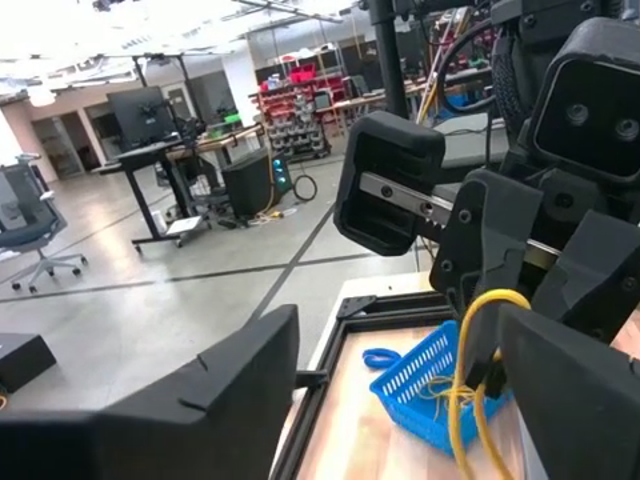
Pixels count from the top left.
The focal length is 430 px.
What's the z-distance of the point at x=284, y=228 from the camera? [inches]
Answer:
~156.0 inches
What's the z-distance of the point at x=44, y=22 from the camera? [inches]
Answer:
~202.9 inches
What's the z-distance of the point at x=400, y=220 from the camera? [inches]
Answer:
~8.2 inches
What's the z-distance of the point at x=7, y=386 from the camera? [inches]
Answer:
~101.8 inches
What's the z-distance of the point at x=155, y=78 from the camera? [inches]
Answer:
~216.2 inches
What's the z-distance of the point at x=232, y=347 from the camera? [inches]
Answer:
~3.2 inches
